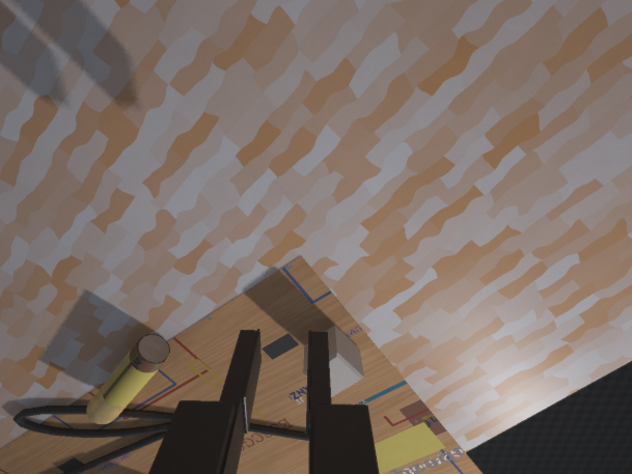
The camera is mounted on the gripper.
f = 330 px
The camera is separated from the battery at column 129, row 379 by 199 millimetres.
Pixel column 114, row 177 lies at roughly 168 millimetres from the camera.
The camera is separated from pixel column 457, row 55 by 144 millimetres.
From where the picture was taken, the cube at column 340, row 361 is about 187 millimetres away.
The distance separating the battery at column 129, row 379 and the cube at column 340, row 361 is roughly 129 millimetres.
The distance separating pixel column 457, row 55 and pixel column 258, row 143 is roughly 100 millimetres.
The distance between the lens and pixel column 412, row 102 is 153 millimetres.
